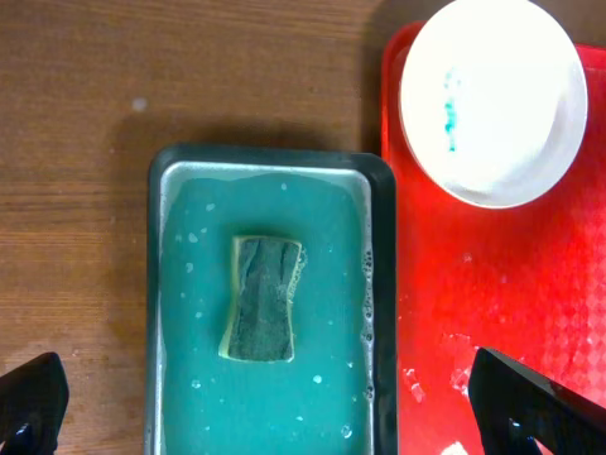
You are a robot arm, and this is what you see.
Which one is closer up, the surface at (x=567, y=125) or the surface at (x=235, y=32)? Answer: the surface at (x=235, y=32)
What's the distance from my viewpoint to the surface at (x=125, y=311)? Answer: 30.5 centimetres
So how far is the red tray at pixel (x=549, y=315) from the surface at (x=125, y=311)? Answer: 38.6 centimetres
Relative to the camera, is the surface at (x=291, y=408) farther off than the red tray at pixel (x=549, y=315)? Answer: no
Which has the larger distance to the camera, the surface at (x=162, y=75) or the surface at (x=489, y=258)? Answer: the surface at (x=489, y=258)
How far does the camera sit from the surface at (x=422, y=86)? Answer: 37.8 centimetres
